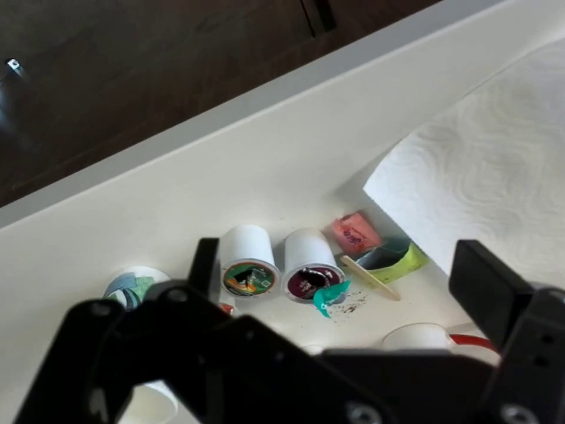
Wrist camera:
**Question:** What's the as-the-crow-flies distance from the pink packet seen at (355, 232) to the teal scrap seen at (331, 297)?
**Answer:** Taking depth into account, the pink packet and the teal scrap are 5.7 centimetres apart.

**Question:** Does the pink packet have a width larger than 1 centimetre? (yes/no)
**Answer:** Yes

